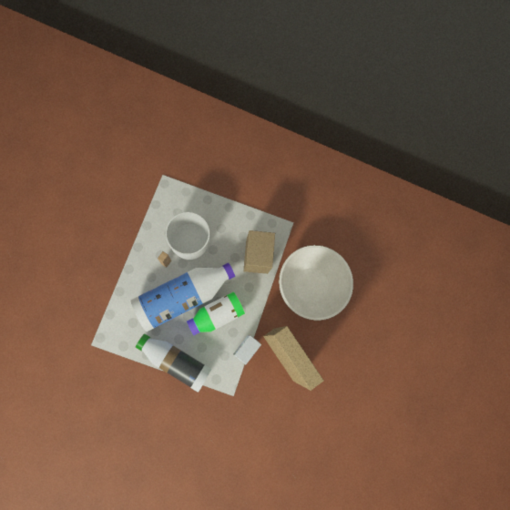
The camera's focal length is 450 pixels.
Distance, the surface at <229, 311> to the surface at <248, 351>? 8.2 cm
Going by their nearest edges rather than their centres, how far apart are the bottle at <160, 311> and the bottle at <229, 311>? 0.7 cm
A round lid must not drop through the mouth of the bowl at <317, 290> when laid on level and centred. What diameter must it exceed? 13.3 cm
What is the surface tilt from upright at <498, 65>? 0 degrees
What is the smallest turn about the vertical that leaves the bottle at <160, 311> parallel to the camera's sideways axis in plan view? 27 degrees
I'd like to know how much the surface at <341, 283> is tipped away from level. 55 degrees
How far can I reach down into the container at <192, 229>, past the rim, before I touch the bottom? 6.4 cm
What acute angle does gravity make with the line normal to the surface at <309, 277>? 0 degrees
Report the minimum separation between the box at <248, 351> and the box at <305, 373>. 1.7 cm
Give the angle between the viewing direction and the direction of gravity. 12 degrees
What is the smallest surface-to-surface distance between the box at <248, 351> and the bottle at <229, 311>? 3.8 cm
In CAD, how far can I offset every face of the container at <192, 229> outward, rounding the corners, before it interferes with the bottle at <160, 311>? 2.1 cm
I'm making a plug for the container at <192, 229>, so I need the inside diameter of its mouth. 7.6 cm
